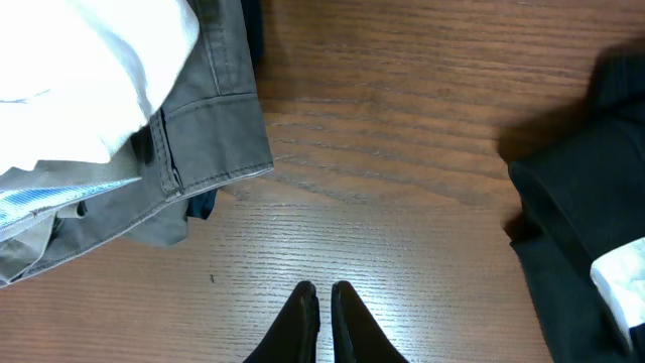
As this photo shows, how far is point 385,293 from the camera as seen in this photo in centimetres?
24.8

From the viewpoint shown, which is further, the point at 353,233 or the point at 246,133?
the point at 353,233

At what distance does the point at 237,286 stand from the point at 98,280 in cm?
10.8

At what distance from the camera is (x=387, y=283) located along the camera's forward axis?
0.246 meters

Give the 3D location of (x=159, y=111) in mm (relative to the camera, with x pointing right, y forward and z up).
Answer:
(-76, 150, 33)

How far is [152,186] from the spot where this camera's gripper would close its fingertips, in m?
0.106

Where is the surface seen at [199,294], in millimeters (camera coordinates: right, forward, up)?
(-97, 250, -87)

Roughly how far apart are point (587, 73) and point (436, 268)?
169 millimetres

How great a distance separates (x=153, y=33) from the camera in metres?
0.122

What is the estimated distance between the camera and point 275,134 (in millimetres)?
229

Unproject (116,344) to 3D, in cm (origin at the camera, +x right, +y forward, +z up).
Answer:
(-16.7, 25.8, -12.9)

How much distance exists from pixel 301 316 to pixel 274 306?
195mm

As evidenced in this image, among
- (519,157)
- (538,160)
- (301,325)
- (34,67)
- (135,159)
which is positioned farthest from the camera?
(519,157)

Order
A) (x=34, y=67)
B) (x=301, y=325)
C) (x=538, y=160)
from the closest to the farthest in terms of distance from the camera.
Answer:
(x=301, y=325), (x=34, y=67), (x=538, y=160)

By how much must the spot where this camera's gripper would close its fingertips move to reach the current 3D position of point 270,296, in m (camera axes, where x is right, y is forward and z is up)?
(-0.041, 0.154, -0.054)

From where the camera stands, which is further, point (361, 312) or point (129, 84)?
point (129, 84)

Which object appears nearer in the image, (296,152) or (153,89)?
(153,89)

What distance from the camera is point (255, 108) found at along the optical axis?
16.2 centimetres

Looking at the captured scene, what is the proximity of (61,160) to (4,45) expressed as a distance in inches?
1.81

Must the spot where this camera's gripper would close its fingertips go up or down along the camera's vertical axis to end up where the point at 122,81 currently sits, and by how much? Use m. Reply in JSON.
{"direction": "up", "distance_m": 0.070}

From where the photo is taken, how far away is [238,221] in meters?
0.240

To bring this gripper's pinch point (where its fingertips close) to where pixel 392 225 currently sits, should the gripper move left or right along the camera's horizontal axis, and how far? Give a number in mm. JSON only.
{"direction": "right", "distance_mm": 50}

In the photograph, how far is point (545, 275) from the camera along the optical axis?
231mm

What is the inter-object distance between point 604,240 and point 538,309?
0.072 metres

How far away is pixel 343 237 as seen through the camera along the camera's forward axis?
0.241 m

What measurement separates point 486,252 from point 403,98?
0.422ft

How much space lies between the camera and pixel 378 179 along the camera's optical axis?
23.3cm
